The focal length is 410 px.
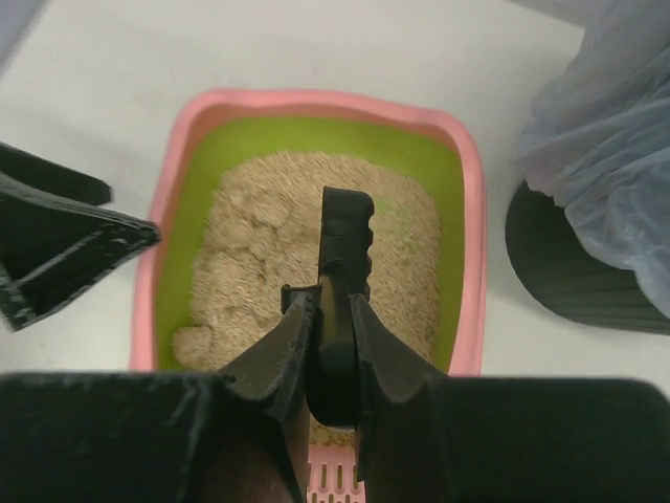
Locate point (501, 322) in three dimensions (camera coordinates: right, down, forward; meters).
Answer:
(0.168, 0.069, 0.412)

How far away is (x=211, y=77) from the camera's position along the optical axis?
47.3 centimetres

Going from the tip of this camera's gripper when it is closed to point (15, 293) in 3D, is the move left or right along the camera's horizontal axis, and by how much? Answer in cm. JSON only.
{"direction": "left", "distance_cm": 14.7}

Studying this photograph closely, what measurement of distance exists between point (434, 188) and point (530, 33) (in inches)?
9.34

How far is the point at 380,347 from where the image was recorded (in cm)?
9.4

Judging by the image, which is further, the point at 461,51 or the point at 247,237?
the point at 461,51

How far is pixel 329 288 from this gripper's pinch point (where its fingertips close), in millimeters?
6

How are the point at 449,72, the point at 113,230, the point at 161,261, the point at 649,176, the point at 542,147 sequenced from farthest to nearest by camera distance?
the point at 449,72 → the point at 161,261 → the point at 542,147 → the point at 113,230 → the point at 649,176

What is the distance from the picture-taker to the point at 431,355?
0.39 m

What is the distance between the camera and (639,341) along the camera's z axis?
0.40 metres

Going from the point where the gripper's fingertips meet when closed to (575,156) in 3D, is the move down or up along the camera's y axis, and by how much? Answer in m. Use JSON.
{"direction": "up", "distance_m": 0.071}

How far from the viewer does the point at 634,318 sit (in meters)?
0.29

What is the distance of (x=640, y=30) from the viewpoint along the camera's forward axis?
0.19 meters

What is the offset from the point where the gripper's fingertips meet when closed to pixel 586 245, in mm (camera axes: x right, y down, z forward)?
(124, -22, 48)

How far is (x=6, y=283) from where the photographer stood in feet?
0.60

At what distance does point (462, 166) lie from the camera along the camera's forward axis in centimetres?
28.7

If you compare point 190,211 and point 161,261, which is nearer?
point 161,261

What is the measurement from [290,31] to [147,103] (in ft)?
0.62

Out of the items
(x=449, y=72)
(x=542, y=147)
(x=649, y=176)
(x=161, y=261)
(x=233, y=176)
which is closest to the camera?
(x=649, y=176)

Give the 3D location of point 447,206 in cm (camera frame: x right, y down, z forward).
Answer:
(10.8, -4.6, 39.5)

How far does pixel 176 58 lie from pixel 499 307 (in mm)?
463

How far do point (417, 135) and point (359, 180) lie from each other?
9.3 centimetres

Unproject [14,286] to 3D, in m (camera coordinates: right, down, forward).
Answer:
(-0.149, 0.015, 0.186)

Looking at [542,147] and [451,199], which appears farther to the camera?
[451,199]

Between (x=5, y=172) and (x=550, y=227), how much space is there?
0.38m

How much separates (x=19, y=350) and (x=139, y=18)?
0.41 m

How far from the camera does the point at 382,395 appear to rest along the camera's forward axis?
0.198 ft
